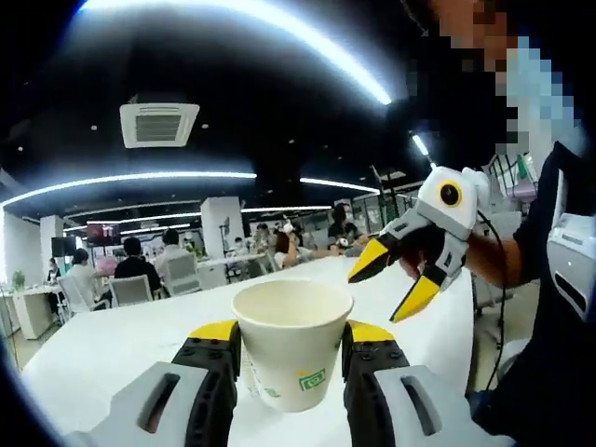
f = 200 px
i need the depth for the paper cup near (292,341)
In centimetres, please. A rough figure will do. 8
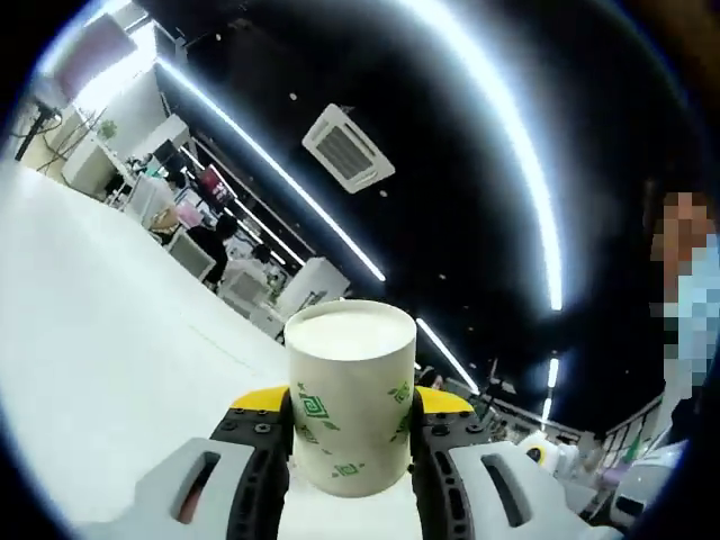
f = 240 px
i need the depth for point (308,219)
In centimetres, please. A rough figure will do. 488
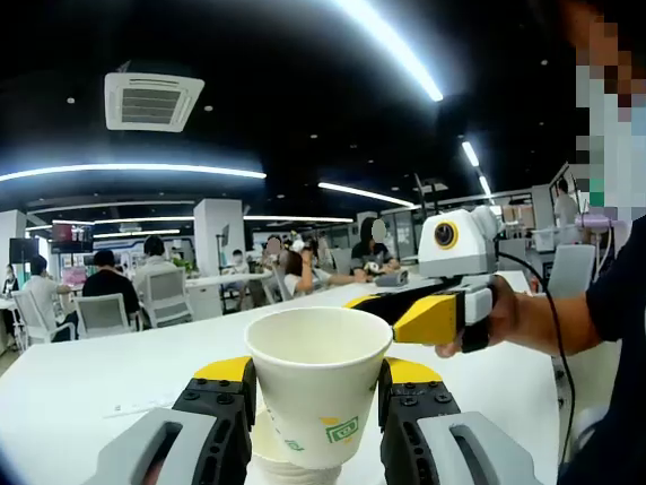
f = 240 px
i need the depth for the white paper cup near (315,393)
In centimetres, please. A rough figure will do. 8
